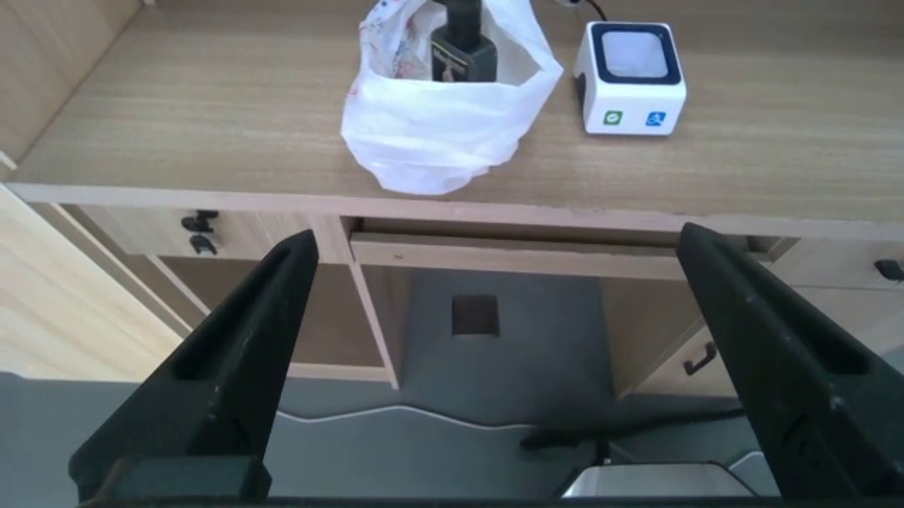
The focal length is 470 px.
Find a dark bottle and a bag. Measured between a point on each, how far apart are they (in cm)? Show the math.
Dark bottle: at (462, 50), depth ≈ 41.6 cm
Bag: at (431, 131), depth ≈ 38.5 cm
Offset across the image ≈ 8.7 cm
Depth offset = 41.6 - 38.5 = 3.1 cm
Distance = sqrt(offset across the image^2 + depth offset^2) = sqrt(8.7^2 + 3.1^2) = 9.2 cm
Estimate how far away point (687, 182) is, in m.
0.466
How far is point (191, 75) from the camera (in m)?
0.539
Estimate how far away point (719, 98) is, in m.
0.538
